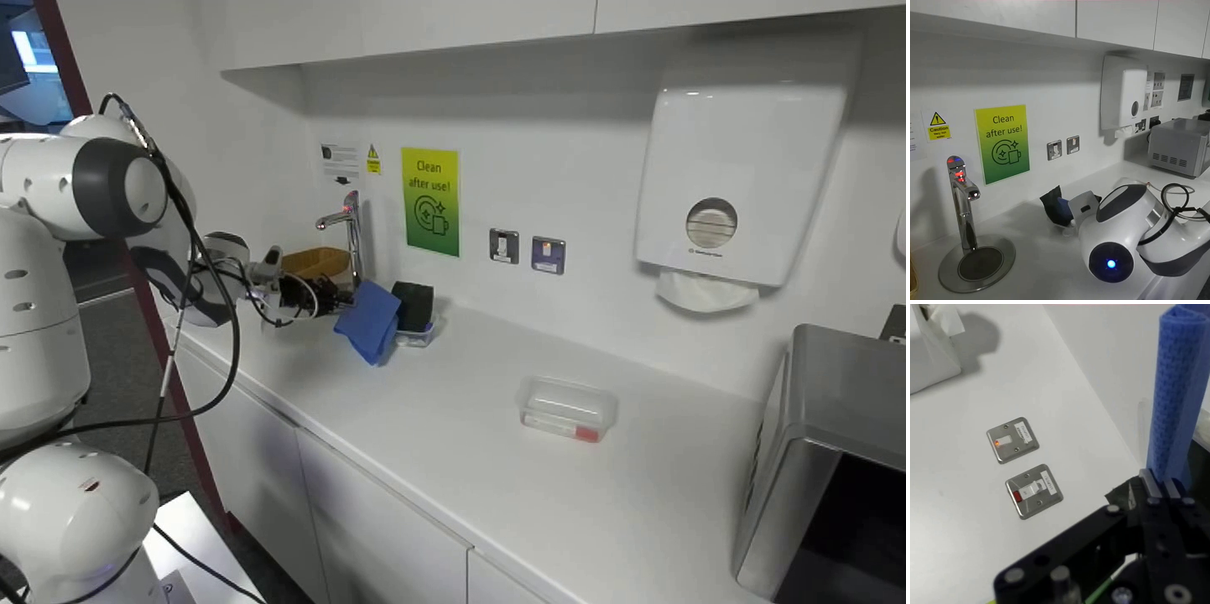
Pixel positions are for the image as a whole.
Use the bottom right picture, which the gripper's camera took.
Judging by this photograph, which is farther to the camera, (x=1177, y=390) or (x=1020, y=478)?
(x=1020, y=478)

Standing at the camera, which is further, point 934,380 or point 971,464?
point 934,380

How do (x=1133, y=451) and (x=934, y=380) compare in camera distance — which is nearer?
(x=1133, y=451)

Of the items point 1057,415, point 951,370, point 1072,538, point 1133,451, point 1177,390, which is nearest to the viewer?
point 1072,538

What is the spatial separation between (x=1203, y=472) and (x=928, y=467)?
525mm

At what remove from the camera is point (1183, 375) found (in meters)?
0.129

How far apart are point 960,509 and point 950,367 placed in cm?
32.4

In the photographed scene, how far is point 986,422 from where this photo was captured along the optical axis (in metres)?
0.655

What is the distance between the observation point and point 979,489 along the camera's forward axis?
0.593 metres

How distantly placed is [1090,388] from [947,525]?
383 mm

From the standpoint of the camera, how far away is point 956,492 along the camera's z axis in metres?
0.597

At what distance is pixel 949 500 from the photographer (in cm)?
59.2

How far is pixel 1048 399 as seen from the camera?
65.7 cm

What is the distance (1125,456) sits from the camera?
0.577 meters

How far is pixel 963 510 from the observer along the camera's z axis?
1.900ft

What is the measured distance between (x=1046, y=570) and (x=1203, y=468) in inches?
8.71

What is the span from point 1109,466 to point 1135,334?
258mm

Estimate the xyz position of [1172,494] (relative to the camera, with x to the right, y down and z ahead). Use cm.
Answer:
(5.2, 1.9, 13.5)

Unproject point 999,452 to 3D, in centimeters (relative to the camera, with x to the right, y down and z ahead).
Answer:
(-11.6, -0.4, 61.9)

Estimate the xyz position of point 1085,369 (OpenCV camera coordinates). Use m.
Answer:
(0.055, -0.181, 0.655)

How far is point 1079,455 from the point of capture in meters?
0.594

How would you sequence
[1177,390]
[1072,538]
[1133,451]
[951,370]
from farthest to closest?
[951,370] → [1133,451] → [1177,390] → [1072,538]

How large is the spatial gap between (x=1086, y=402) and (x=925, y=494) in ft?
1.158
